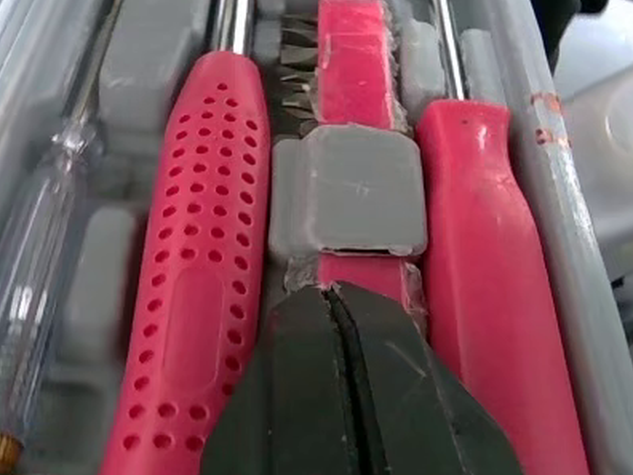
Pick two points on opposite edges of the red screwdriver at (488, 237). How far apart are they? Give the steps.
True span ≈ 2.0 cm
Edge pixels: (427, 251), (535, 228)
Span in pixels = √((535 - 427)² + (251 - 228)²) = 110 px
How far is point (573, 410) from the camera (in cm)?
9.4
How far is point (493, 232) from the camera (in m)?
0.108
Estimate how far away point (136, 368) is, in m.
0.088
